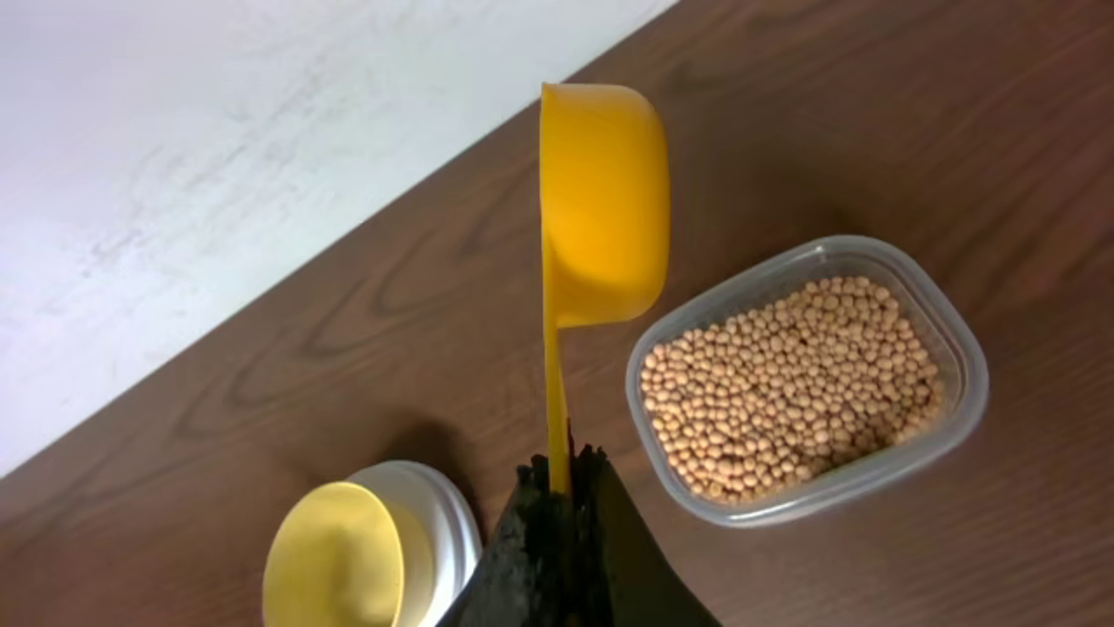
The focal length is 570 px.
Q1. the bowl at pixel (x=845, y=255) broader than 0.08 metres
A1. Yes.

Q2. Say the depth of the bowl at pixel (x=845, y=255). Measure in m.
A2. The range from the camera to the bowl at pixel (x=845, y=255) is 0.293 metres.

